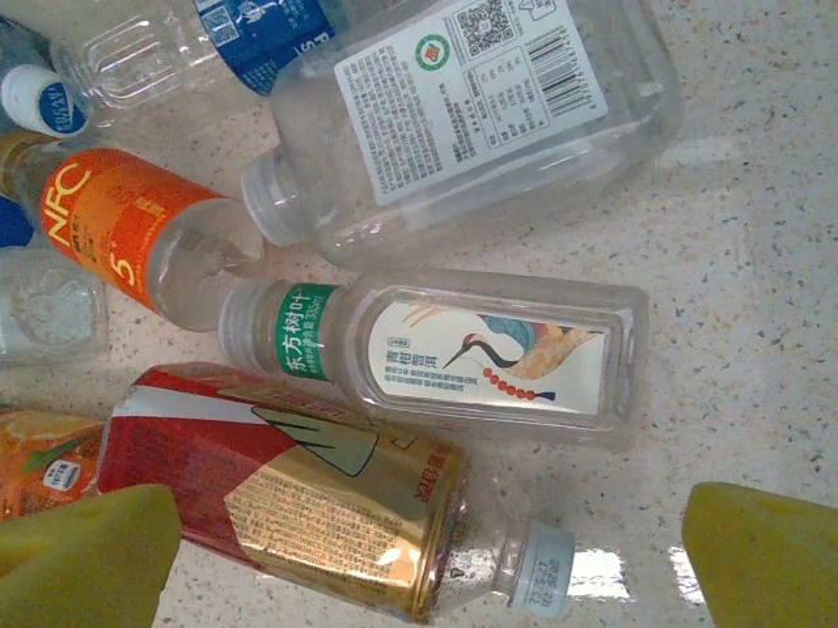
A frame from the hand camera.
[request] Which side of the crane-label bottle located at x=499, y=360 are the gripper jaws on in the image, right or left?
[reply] left
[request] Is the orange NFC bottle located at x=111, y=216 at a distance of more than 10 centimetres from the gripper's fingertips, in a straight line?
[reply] Yes.
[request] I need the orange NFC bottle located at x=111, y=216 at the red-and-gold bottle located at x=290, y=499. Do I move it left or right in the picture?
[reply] right
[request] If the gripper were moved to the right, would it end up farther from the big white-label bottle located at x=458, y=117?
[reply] No.
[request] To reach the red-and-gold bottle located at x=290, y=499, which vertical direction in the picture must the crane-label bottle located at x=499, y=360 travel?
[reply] down
